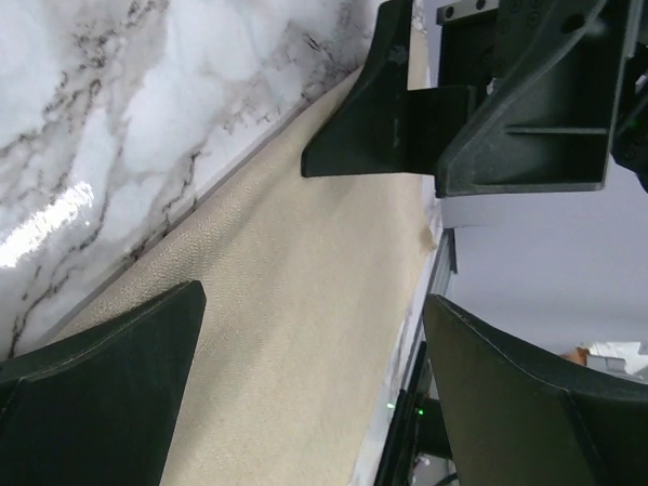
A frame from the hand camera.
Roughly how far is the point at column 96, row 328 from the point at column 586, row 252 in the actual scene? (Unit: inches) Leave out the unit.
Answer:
27.6
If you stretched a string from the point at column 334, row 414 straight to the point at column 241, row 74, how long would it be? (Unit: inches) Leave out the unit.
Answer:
8.6
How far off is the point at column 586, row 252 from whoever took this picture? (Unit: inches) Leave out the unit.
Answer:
25.1
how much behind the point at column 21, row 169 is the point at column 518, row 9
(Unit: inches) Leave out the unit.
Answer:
3.9
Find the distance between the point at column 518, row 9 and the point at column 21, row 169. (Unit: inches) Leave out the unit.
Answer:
8.4
